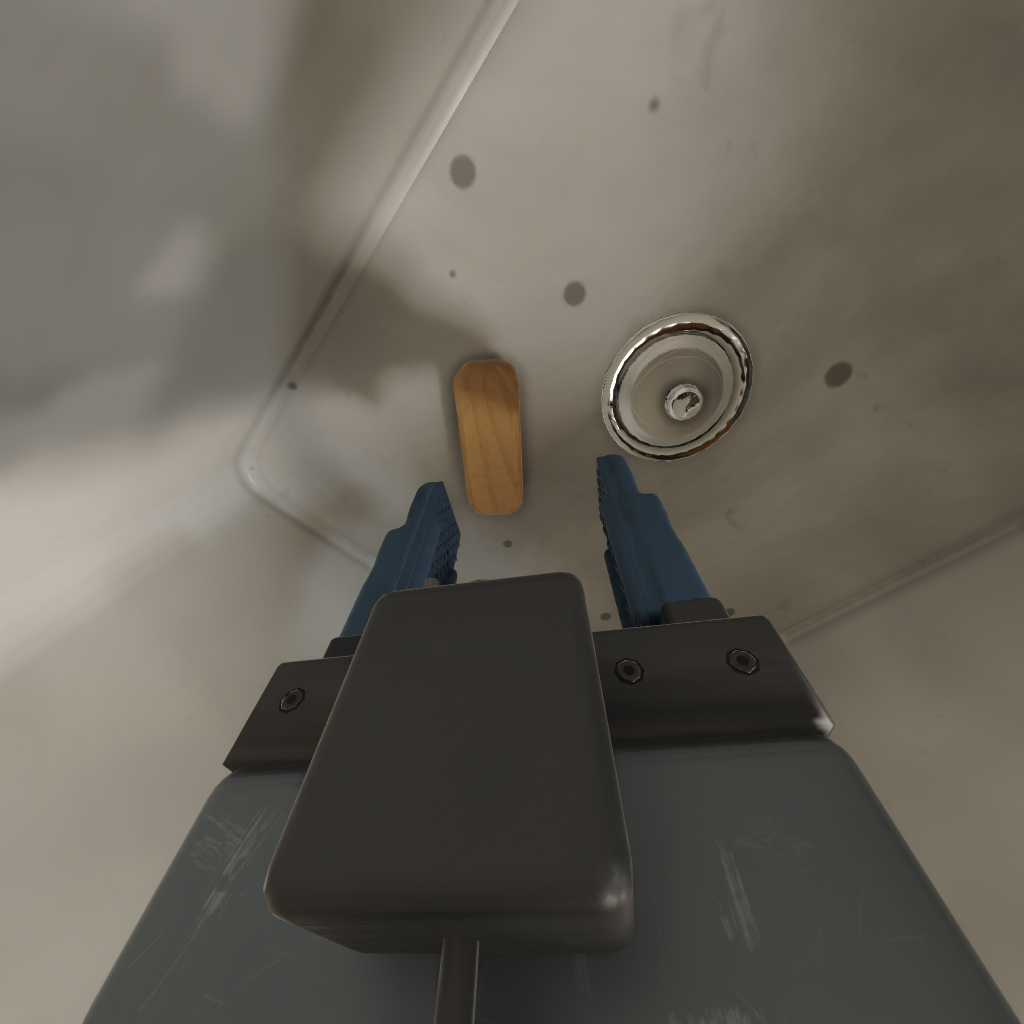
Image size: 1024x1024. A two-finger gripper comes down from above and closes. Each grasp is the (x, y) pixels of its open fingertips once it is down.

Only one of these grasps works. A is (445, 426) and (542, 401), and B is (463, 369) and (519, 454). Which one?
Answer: A

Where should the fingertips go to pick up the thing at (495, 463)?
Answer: [[450, 432], [538, 430]]

